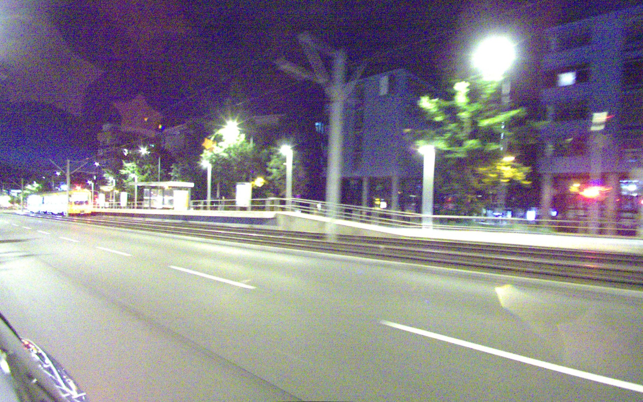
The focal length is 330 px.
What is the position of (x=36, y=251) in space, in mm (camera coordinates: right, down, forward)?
(-9800, 1734, 11680)

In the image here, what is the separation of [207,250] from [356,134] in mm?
42387

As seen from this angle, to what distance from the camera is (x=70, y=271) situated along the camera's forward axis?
7.75 metres

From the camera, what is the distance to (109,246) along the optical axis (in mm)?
12546

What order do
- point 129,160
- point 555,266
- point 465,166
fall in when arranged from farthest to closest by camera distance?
point 129,160, point 465,166, point 555,266

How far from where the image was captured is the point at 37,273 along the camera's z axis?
298 inches

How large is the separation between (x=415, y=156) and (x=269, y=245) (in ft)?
133

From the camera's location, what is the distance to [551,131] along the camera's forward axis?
108 feet

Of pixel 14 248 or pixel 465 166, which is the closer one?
pixel 14 248

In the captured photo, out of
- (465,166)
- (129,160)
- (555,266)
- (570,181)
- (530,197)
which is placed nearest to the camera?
(555,266)

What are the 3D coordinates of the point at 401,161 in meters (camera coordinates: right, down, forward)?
(11.68, -5.13, 45.73)

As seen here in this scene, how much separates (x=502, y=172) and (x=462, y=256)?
708 inches

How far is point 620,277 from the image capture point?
666 cm

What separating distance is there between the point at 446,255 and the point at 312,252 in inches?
153

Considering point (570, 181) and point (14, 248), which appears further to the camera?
point (570, 181)

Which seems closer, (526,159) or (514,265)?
(514,265)

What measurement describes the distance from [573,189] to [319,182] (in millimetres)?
50375

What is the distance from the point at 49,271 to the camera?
7.73 m

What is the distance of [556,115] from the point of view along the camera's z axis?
108ft

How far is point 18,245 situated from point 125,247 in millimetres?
5198

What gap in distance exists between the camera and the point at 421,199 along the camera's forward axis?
5098 cm

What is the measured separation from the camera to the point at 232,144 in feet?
140

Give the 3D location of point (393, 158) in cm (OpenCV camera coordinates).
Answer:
(1043, -549, 4545)
